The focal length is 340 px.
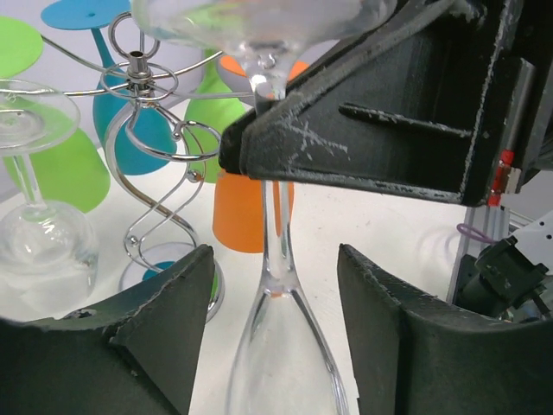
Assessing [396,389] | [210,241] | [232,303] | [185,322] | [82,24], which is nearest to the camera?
[396,389]

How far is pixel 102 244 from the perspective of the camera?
52.7 centimetres

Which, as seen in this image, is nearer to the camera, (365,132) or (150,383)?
(150,383)

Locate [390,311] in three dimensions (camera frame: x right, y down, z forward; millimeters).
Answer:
(26, 23, 78)

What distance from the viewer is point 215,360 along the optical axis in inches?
17.10

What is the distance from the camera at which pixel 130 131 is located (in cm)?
28.9

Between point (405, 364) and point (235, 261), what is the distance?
0.487 meters

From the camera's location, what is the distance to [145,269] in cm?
49.2

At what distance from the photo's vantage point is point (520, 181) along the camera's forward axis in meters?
0.116

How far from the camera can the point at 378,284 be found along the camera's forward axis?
96 mm

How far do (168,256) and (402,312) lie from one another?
0.476 m

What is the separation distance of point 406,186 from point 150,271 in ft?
1.465

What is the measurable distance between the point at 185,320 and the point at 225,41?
0.260 ft

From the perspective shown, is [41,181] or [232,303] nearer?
[41,181]

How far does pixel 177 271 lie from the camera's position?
10.8 centimetres

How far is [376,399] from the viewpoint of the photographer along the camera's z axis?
3.51 inches

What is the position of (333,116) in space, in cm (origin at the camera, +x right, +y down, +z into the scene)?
(1.7, -2.9, 10.2)

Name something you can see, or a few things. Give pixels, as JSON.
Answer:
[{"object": "wine glass rack", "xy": [138, 86]}]
